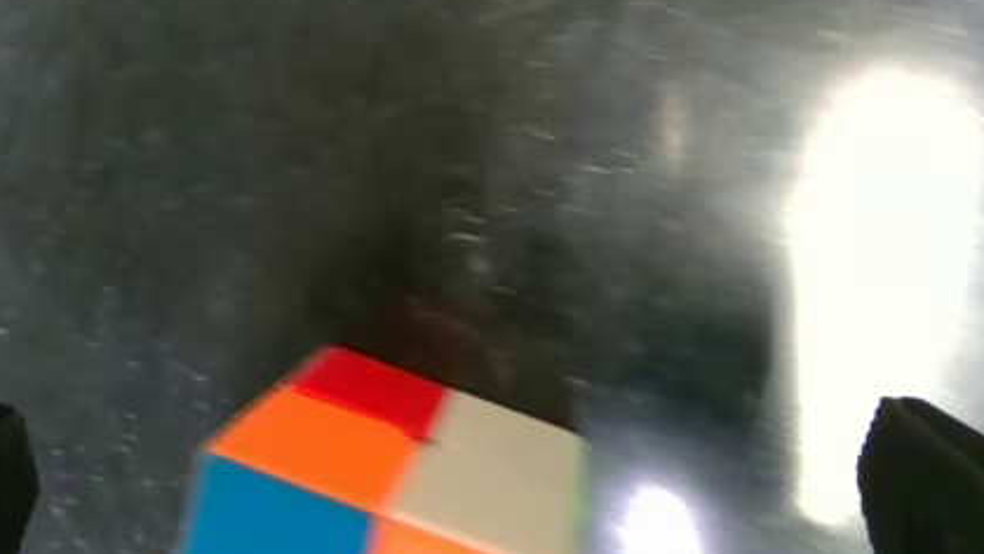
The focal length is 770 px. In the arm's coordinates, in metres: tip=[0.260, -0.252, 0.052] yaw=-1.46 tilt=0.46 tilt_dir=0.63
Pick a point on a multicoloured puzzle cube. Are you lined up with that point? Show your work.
Multicoloured puzzle cube: at (391, 491)
Going straight down, the gripper lands at: (465, 352)
Offset right in the picture ≈ -0.004 m
Offset up in the picture ≈ -0.008 m
Picture right, in the arm's axes = (cos(yaw), sin(yaw)) = (cos(-1.46), sin(-1.46)) = (0.111, -0.994)
Picture up, in the arm's axes = (-sin(yaw), cos(yaw)) = (0.994, 0.111)
Move = offset right × picture right + offset up × picture up = -0.004 × (0.111, -0.994) + (-0.008) × (0.994, 0.111) = (-0.008, 0.003) m
New position = tip + move = (0.260, -0.252) + (-0.008, 0.003) = (0.252, -0.249) m
Length of the move = √((-0.008)² + 0.003²) = 0.009 m
Lined up (within 0.02 m)? 0.009 < 0.02, so yes
